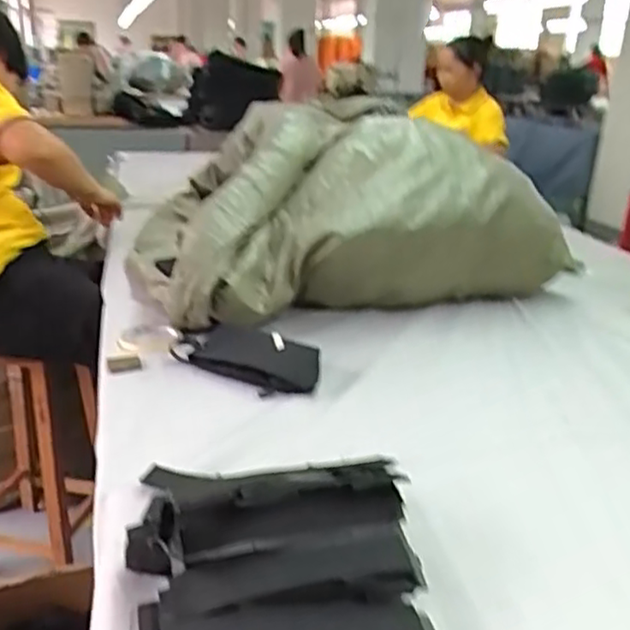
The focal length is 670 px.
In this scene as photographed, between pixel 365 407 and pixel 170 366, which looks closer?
pixel 365 407

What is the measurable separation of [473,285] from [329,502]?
30.38 inches

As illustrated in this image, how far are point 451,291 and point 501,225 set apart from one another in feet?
0.484

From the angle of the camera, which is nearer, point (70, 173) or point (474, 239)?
point (474, 239)

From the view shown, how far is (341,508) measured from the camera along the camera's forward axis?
1.820 feet

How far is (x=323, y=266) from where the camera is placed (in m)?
1.096

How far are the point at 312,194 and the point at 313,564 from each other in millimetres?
786

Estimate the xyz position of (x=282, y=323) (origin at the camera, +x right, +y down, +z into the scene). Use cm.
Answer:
(-5.5, 1.5, 111.5)

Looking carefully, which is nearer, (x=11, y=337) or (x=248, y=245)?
(x=248, y=245)

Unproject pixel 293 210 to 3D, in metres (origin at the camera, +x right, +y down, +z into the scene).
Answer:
(-0.039, -0.185, 1.188)

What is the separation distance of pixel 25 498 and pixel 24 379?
14.76 inches

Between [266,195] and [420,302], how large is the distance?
0.345 meters

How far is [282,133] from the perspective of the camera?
4.438 ft

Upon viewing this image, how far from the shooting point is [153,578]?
539 millimetres

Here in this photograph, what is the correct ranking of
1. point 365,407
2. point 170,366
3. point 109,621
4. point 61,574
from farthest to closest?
point 61,574, point 170,366, point 365,407, point 109,621

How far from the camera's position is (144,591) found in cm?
53.3

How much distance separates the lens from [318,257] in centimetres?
107.5

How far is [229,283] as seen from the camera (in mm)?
1007

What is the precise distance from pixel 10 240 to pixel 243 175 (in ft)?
1.676

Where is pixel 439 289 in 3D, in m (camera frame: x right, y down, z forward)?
(0.228, -0.046, 1.231)

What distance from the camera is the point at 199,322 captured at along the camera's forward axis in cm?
102.1

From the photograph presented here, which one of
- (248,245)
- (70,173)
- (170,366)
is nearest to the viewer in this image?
(170,366)

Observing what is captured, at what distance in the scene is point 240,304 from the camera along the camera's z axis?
1.014 meters
